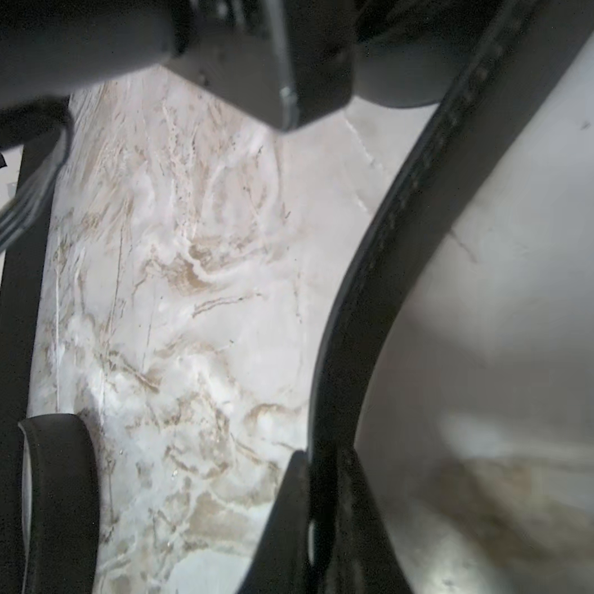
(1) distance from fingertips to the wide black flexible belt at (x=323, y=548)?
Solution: 0.016 m.
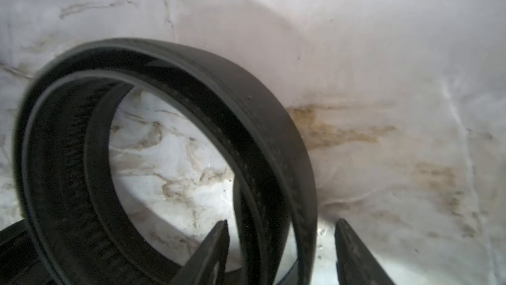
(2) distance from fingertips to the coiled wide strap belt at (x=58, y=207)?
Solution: 0.105 m.
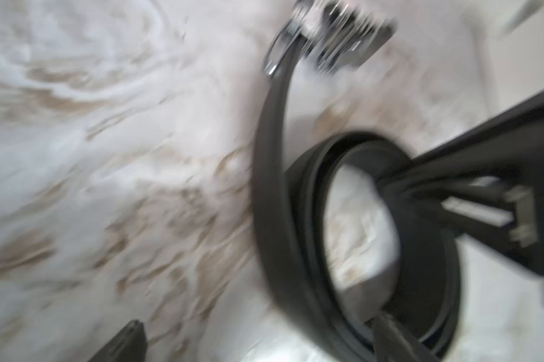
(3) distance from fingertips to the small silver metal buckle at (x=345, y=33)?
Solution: 0.170 m.
